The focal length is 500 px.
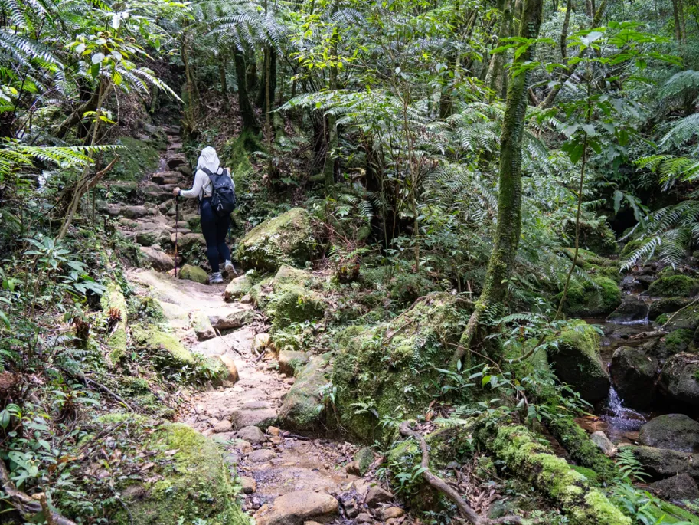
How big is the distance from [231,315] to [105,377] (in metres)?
2.72

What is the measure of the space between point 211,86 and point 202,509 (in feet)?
43.7

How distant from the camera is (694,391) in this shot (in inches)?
225

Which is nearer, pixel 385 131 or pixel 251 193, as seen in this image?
pixel 385 131

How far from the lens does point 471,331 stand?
410 centimetres

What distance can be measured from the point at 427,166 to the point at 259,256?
10.4 feet

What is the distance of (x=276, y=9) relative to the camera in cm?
946

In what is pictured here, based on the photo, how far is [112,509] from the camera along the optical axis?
2563 mm

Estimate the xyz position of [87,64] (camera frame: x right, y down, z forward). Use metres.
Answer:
(-2.42, -1.84, 4.75)

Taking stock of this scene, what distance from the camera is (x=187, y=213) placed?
34.4 feet

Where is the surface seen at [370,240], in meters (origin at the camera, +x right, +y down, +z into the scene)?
(0.34, -0.34, 7.49)

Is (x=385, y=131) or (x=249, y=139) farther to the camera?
(x=249, y=139)

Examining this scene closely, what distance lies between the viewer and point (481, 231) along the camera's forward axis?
18.5 feet

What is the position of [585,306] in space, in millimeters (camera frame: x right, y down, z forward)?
(4437, 820, 9040)

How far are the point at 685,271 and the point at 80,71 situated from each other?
10.7 m

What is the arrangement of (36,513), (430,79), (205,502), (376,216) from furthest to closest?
1. (376,216)
2. (430,79)
3. (205,502)
4. (36,513)

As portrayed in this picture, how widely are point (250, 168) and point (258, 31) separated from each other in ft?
8.80

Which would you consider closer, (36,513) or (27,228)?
(36,513)

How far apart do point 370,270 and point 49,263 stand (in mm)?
3857

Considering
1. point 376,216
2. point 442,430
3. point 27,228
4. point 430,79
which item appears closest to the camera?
point 442,430

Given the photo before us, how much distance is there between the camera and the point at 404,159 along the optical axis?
20.2 feet

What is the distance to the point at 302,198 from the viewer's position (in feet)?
31.6

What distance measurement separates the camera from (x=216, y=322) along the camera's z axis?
6.55 meters
